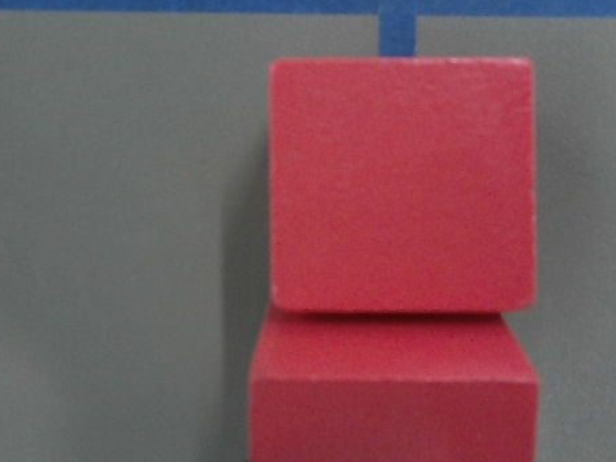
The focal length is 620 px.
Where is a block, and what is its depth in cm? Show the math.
Location: (402, 159)
Edge pixels: (271, 185), (534, 185)
Size in pixels = 534 - 271 = 263 px
Real size: about 5.1 cm
Depth = focal length * real size / size in pixels = 620 * 5.1 / 263 = 12.0 cm
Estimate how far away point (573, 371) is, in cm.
16.8
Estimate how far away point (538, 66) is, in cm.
16.7
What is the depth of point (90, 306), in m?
0.17
